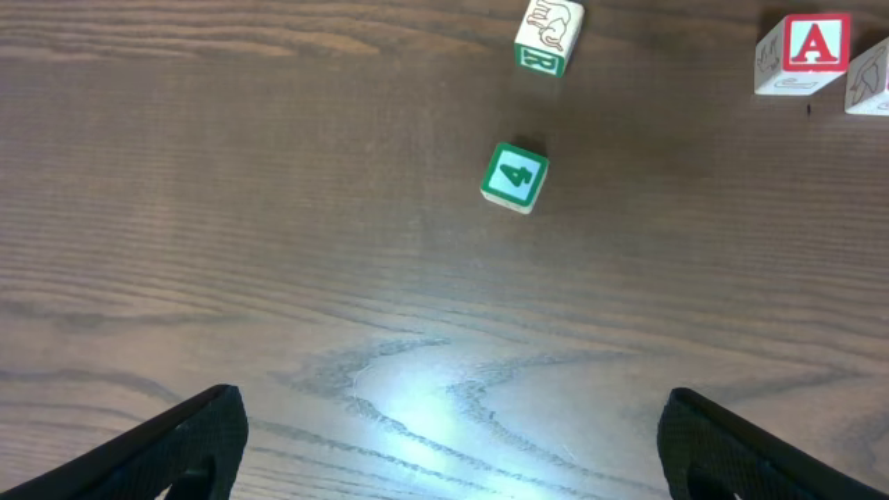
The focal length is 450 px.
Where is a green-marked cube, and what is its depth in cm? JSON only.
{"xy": [517, 167], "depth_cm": 24.7}
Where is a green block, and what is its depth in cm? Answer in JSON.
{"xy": [542, 61], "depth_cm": 26.3}
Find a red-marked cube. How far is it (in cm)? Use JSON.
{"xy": [800, 61], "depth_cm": 22.5}
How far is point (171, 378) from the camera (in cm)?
31.3
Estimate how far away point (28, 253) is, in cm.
33.9
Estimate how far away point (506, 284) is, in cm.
27.6
